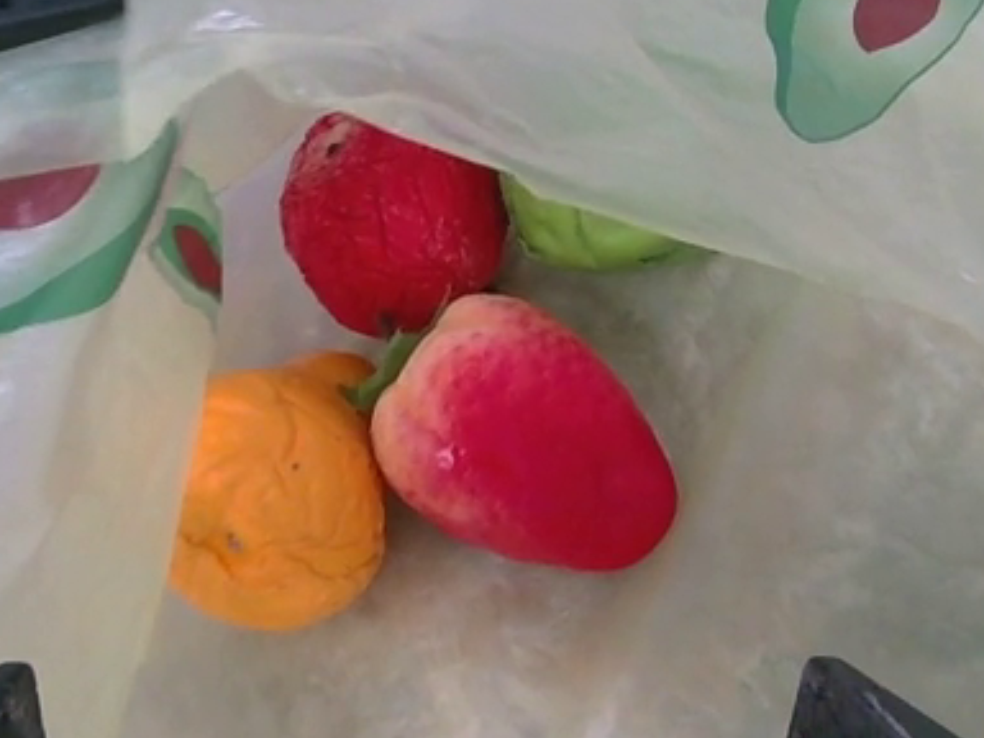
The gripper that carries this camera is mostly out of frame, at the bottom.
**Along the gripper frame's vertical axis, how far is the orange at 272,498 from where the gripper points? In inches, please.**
For the arm to point straight at the orange at 272,498, its up/down shift in gripper coordinates is 2.4 in down.

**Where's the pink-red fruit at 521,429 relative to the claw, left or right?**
I'd say right.

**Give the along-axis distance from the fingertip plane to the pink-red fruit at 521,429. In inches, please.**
Approximately 5.1 in.

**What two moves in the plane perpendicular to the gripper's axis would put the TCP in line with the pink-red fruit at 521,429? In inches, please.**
Move 1.0 in to the right and 1.8 in down.

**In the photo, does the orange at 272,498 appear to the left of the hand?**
Yes.

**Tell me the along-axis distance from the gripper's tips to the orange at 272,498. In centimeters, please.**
Around 12.5 cm to go.

